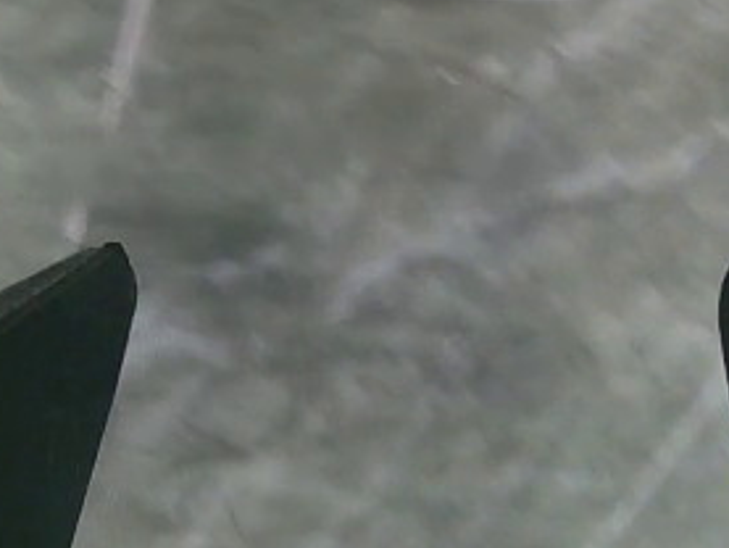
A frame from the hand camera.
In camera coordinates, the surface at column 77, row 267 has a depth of 13.8 centimeters.
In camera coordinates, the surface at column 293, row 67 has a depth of 21.3 centimeters.
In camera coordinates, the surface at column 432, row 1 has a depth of 21.9 centimeters.
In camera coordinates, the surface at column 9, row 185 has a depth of 20.3 centimeters.
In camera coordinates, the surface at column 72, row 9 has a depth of 19.5 centimeters.
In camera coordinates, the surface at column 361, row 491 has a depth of 25.5 centimeters.
